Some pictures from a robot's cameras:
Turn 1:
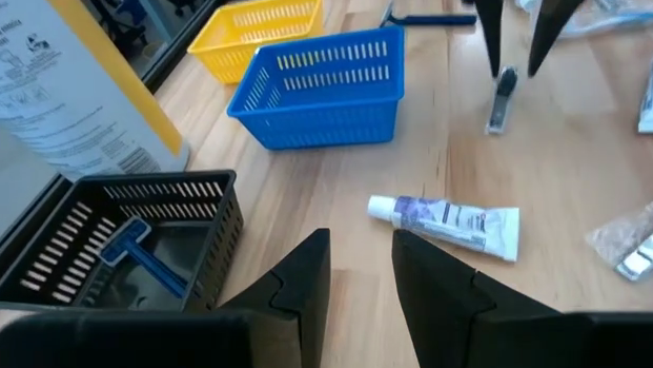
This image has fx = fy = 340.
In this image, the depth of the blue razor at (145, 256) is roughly 10.6 in.
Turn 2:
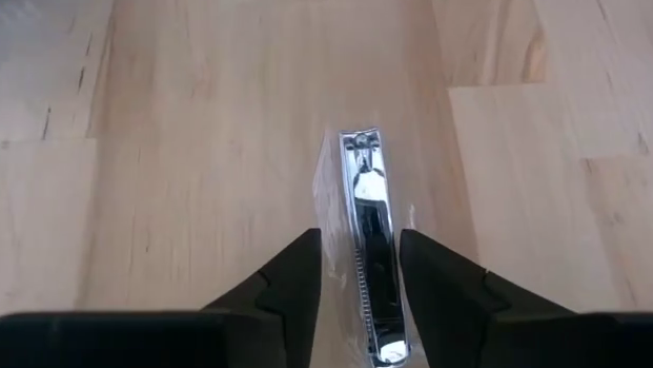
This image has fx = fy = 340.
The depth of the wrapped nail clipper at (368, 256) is 4.5 in.
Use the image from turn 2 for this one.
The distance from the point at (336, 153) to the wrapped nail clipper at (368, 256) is 1.6 in.
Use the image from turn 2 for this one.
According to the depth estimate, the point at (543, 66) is 5.5 in from the camera.
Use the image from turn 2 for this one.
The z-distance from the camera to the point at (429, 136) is 5.2 in.
